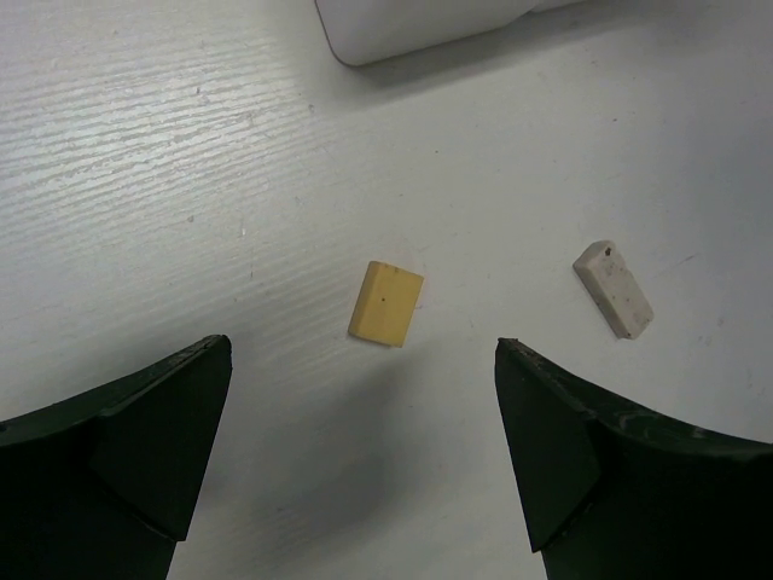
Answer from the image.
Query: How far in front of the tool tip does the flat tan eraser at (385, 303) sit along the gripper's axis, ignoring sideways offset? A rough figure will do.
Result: The flat tan eraser at (385, 303): 40 mm.
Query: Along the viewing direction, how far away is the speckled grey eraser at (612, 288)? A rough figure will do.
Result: Looks like 243 mm.
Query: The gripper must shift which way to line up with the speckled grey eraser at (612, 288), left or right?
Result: From what I can see, right.
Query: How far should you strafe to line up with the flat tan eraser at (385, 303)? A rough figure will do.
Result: Roughly 9 mm to the right for the flat tan eraser at (385, 303).
